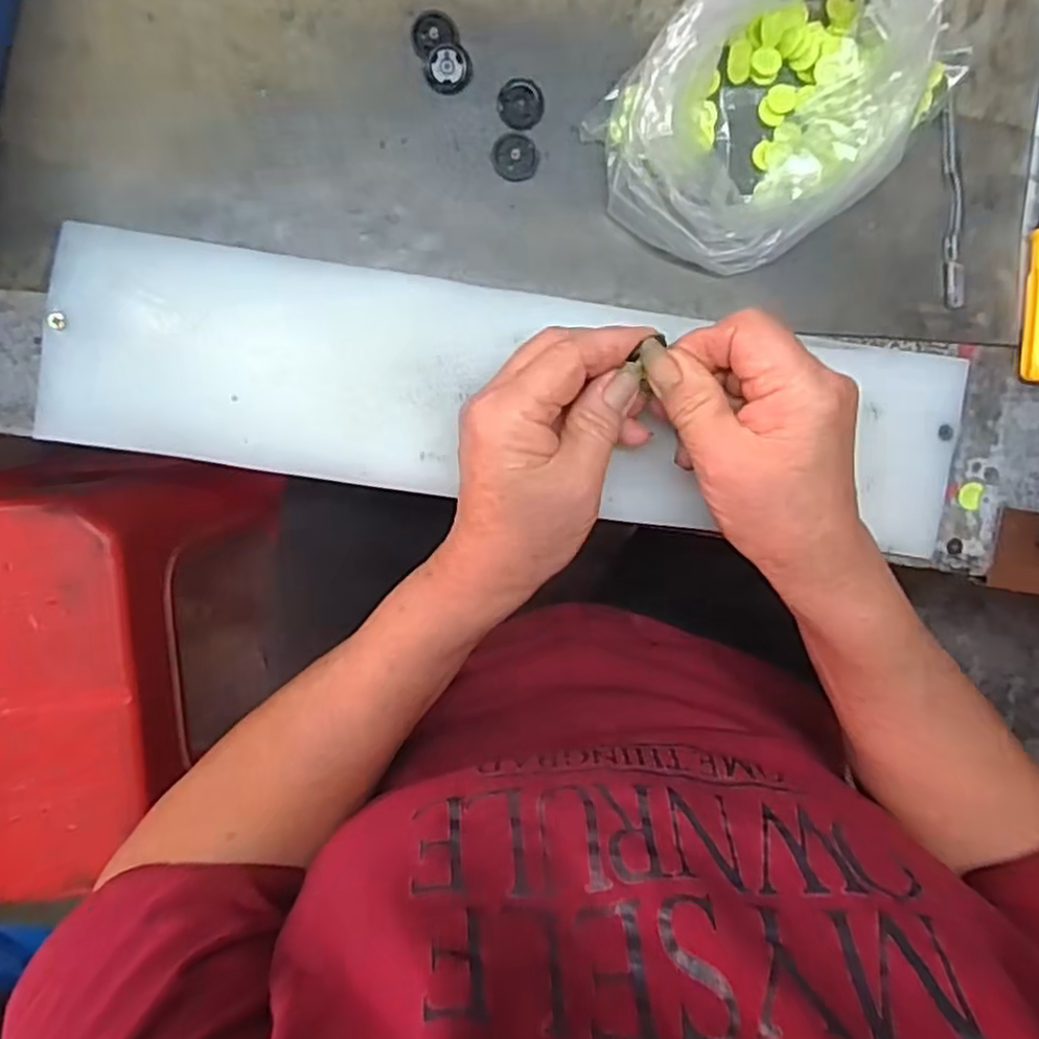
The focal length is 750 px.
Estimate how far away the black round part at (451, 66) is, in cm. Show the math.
Edge pixels: (448, 43), (448, 95)
True span ~ 2.3 cm
Span in the image = 95 - 43 = 52 px
Depth = focal length * true span / span in the image = 750 * 2.3 / 52 = 33.2 cm
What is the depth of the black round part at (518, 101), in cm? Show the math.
Edge pixels: (520, 77), (520, 131)
True span ~ 2.4 cm
Span in the image = 131 - 77 = 54 px
Depth = focal length * true span / span in the image = 750 * 2.4 / 54 = 33.3 cm
